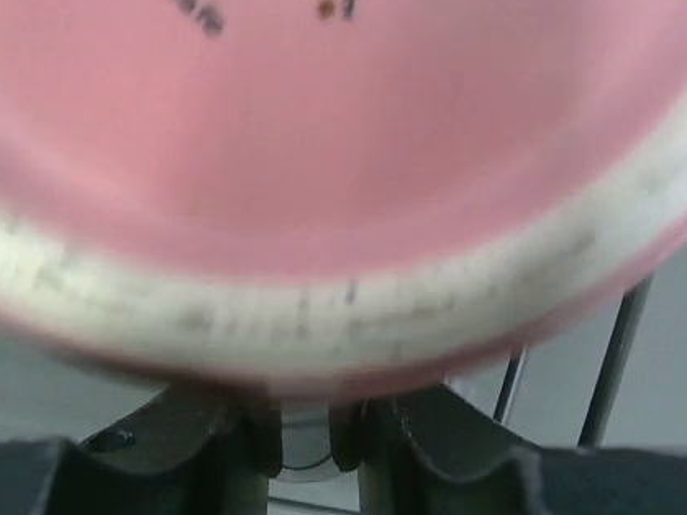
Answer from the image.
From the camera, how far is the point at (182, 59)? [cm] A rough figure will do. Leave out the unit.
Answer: 6
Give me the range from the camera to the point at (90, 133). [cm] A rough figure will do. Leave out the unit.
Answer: 6
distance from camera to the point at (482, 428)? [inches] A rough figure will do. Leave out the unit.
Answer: 3
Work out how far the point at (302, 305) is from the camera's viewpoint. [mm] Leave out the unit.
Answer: 66
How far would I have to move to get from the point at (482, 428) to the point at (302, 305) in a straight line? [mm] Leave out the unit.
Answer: 31
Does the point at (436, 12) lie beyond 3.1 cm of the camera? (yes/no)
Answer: yes
